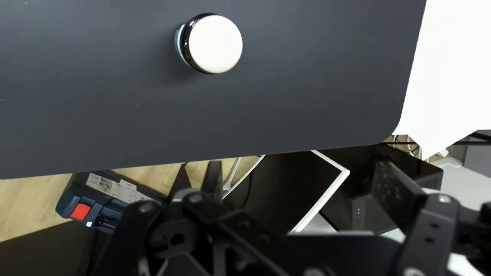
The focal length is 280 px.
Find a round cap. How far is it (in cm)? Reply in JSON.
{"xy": [215, 37], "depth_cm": 27.4}
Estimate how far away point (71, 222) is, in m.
1.16
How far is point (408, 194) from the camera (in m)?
0.13
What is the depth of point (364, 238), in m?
0.09
